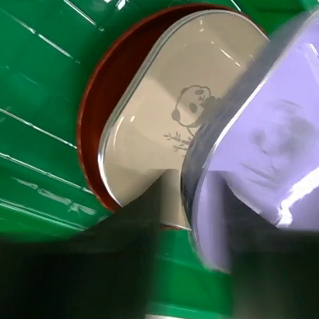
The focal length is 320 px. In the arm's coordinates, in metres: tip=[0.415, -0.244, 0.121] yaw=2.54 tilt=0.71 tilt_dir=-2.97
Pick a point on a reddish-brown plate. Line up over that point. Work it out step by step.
Reddish-brown plate: pixel (94, 115)
Where the gripper would land: (142, 133)
Offset right in the image ~ -0.023 m
Offset up in the image ~ 0.012 m
Image right, in the arm's axes = (cos(yaw), sin(yaw)) = (cos(2.54), sin(2.54)) = (-0.824, 0.566)
Image up, in the arm's axes = (-sin(yaw), cos(yaw)) = (-0.566, -0.824)
Move = offset right * image right + offset up * image up = -0.023 * (-0.824, 0.566) + 0.012 * (-0.566, -0.824) = (0.012, -0.023) m
New position = tip + move = (0.415, -0.244) + (0.012, -0.023) = (0.427, -0.267) m
Distance to move = sqrt(0.012**2 + (-0.023)**2) = 0.026 m
Lined up already (within 0.02 m)? 0.026 >= 0.02, so no
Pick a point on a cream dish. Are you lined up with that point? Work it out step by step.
Cream dish: pixel (152, 103)
Where the gripper would land: (142, 133)
Offset right in the image ~ 0.008 m
Offset up in the image ~ 0.018 m
Image right, in the arm's axes = (cos(yaw), sin(yaw)) = (cos(2.54), sin(2.54)) = (-0.824, 0.566)
Image up, in the arm's axes = (-sin(yaw), cos(yaw)) = (-0.566, -0.824)
Move = offset right * image right + offset up * image up = 0.008 * (-0.824, 0.566) + 0.018 * (-0.566, -0.824) = (-0.017, -0.010) m
New position = tip + move = (0.415, -0.244) + (-0.017, -0.010) = (0.398, -0.254) m
Distance to move = sqrt((-0.017)**2 + (-0.010)**2) = 0.01972 m
Lined up (within 0.02 m)? 0.01972 < 0.02, so yes
